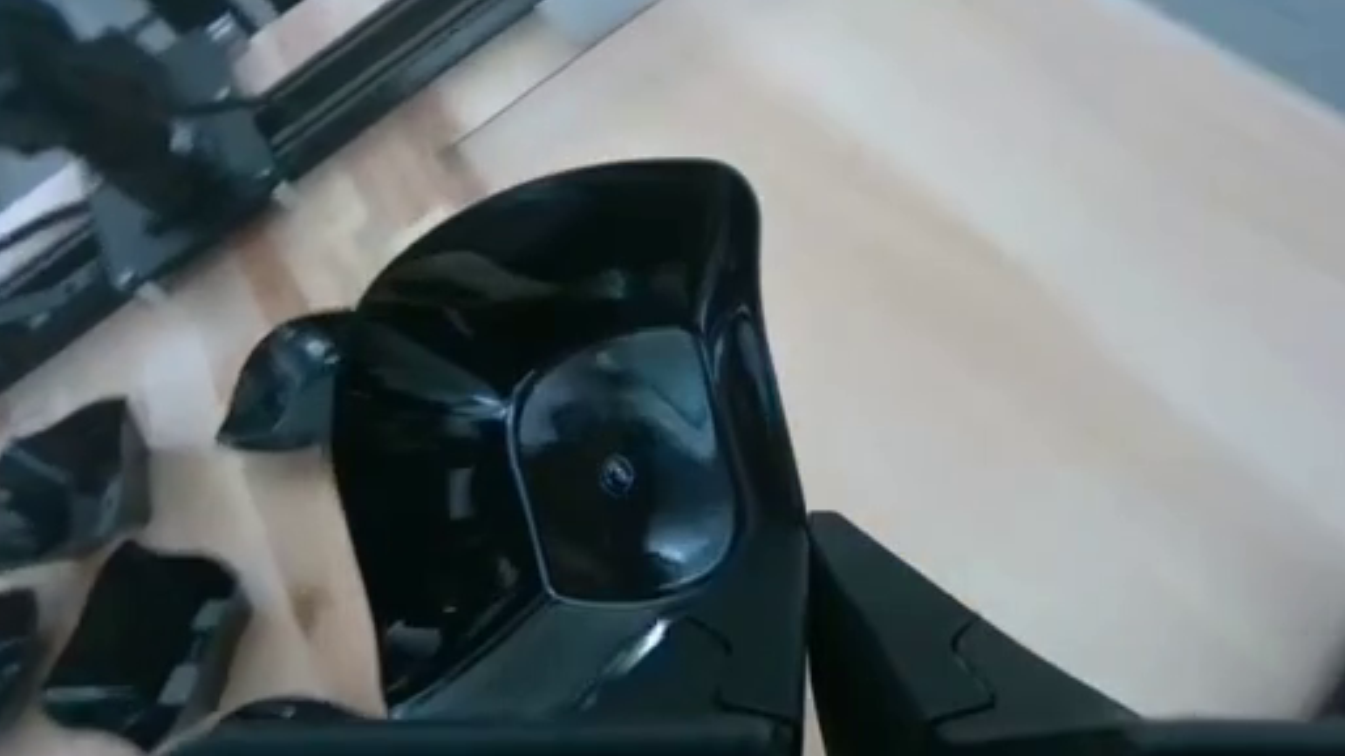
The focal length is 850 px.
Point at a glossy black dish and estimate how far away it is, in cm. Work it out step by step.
Pixel: (137, 673)
Endpoints: (80, 622), (225, 674)
Apparent size = sqrt((225 - 80)^2 + (674 - 622)^2) = 154 px
Physical size ≈ 7.8 cm
Depth = focal length * physical size / apparent size = 850 * 7.8 / 154 = 43.1 cm
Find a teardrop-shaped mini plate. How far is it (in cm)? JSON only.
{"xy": [69, 482], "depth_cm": 46.2}
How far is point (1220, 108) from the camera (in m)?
0.23
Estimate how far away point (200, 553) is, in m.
0.41
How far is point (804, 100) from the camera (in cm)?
27.3
